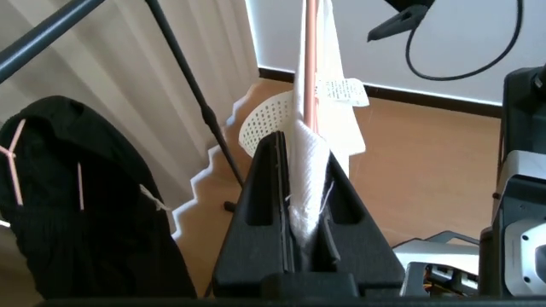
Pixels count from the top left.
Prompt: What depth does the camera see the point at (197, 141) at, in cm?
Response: 132.0 cm.

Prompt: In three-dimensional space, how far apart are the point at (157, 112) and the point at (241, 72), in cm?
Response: 65.2 cm.

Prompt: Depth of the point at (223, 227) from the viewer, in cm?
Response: 134.0 cm.

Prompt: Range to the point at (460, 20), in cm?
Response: 106.2 cm.

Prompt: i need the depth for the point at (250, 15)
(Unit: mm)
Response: 1429 mm.

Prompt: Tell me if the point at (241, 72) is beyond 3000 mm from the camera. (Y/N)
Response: N.

